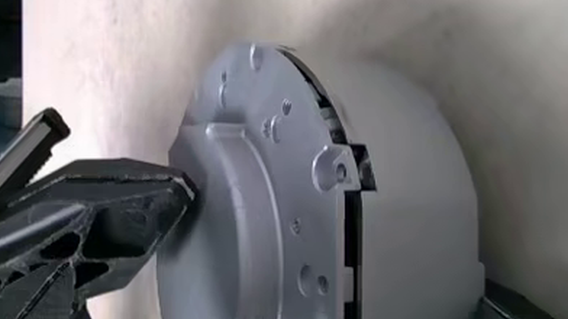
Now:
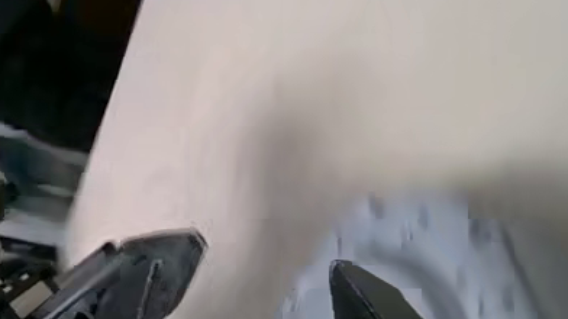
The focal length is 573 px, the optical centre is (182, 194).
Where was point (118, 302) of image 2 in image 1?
on the gripper
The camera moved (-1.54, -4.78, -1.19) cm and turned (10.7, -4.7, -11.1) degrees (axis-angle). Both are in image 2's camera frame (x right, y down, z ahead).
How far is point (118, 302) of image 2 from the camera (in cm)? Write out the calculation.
Same point in image 1: it moves with the camera, so can't triangulate
Depth ≈ 8.3 cm
